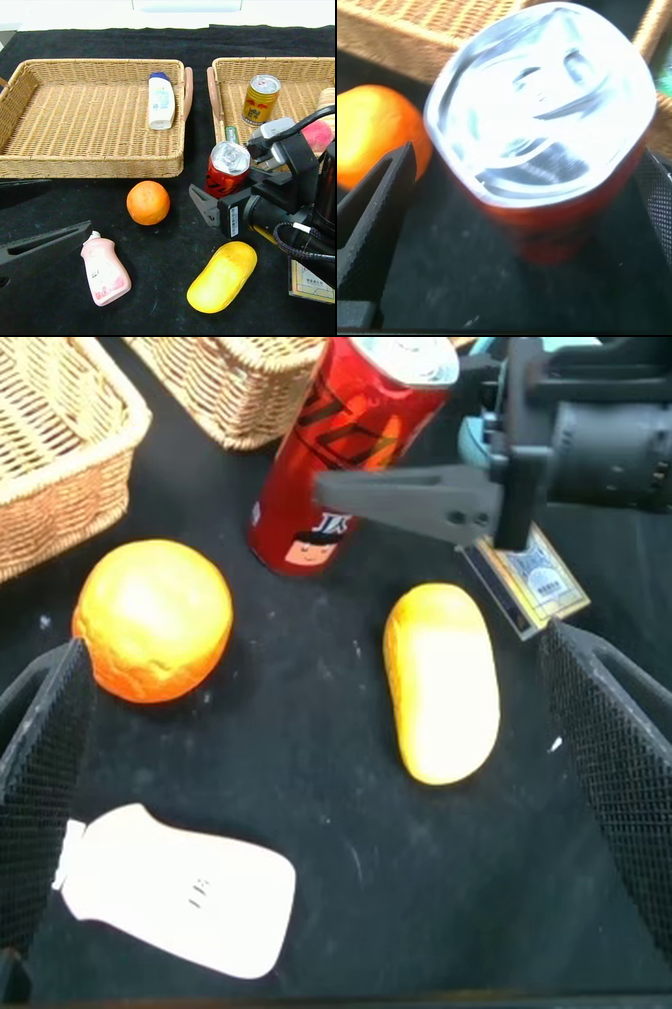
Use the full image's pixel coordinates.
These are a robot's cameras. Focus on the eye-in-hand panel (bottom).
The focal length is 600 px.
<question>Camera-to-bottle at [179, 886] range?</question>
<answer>The camera sees the bottle at [179, 886] at a depth of 9.6 inches.</answer>
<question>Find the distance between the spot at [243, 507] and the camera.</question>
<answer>The distance from the camera to the spot at [243, 507] is 14.8 inches.</answer>
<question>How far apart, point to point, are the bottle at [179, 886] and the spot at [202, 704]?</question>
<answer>The 3D distance between the bottle at [179, 886] and the spot at [202, 704] comes to 3.9 inches.</answer>
